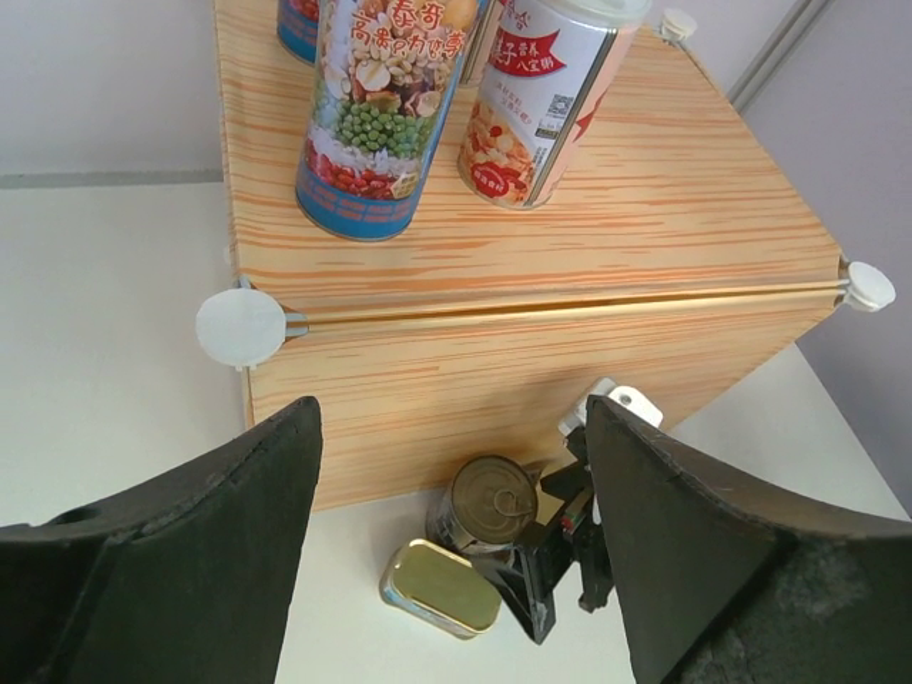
Please estimate the real-world length of the gold tin at (435, 584), taking its longest visible dimension.
Answer: 10.0 centimetres.
Width of the gold tin at (435, 584) greater than 10 centimetres?
Answer: No.
Looking at this photo, what's the depth of the gold tin at (435, 584)?
Answer: 46.0 centimetres.
Looking at this photo, what's the depth of the dark can at (489, 502)?
Answer: 45.1 centimetres.
